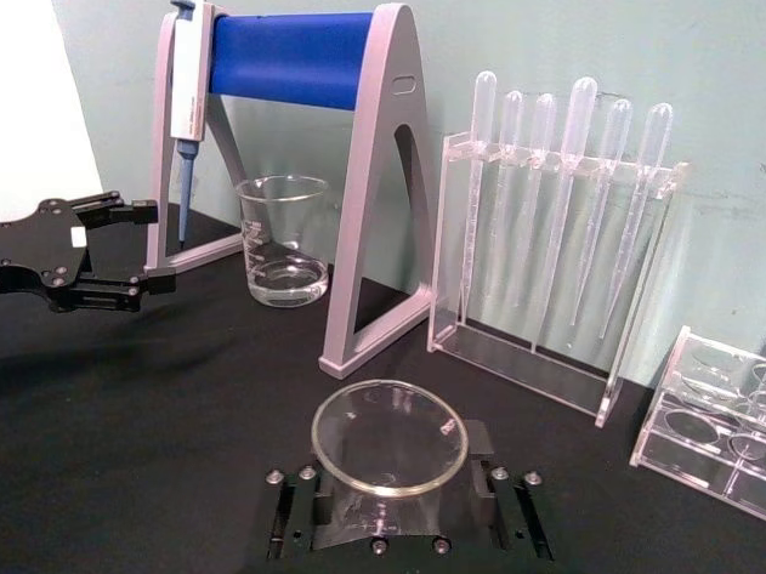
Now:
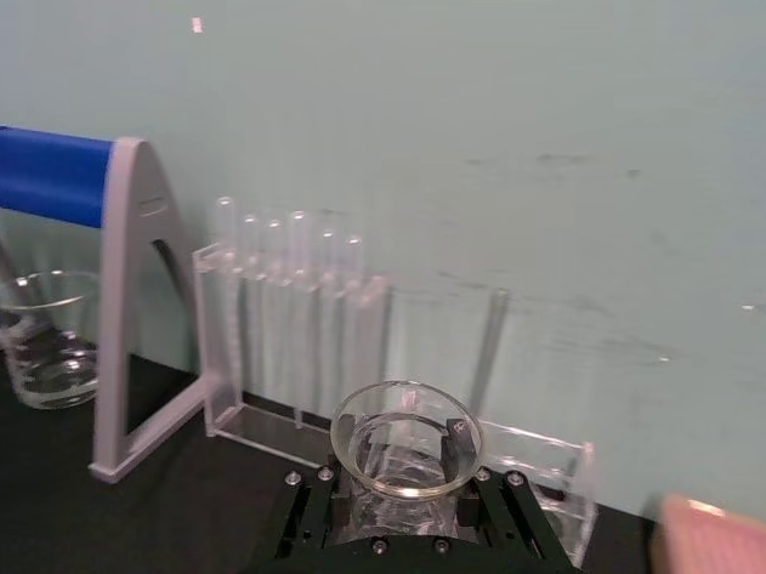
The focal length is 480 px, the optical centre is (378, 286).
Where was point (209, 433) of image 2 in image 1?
[429, 347]
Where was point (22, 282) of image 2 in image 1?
[258, 183]
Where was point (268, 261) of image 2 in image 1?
[529, 148]
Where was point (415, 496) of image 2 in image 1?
moved
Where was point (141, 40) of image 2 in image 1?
out of view
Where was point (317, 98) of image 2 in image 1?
out of view
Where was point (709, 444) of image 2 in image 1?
out of view
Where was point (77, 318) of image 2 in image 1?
[308, 217]
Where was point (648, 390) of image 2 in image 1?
out of view
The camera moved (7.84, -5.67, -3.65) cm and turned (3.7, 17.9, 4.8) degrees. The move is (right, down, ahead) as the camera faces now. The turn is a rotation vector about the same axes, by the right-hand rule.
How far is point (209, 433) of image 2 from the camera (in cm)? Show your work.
Same point in image 1: (429, 347)
Lens distortion: small
Corrected for the turn = (429, 347) rotated by (-3.7, -17.9, -4.8) degrees = (284, 382)
Shift in x = 284 − 209 = 75 px
Pixels from centre = 284 − 378 = -94 px
Depth = (focal length × move right − pixels from centre × move ahead) / shift = (480 × 7.84 − (-94) × (-3.65)) / 75 = (3763.2 − 343.1) / 75 = 3420.1 / 75 = 45.6 cm
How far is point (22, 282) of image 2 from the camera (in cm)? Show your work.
Same point in image 1: (258, 183)
Lens distortion: small
Corrected for the turn = (258, 183) rotated by (-3.7, -17.9, -4.8) degrees = (73, 221)
Shift in y = 221 − 282 = -61 px
Pixels from centre = 221 − 286 = -65 px
Depth = (focal length × move down − pixels from centre × move ahead) / shift = (480 × (-5.67) − (-65) × (-3.65)) / (-61) = (-2721.6 − 237.25) / (-61) = -2958.85 / (-61) = 48.5 cm
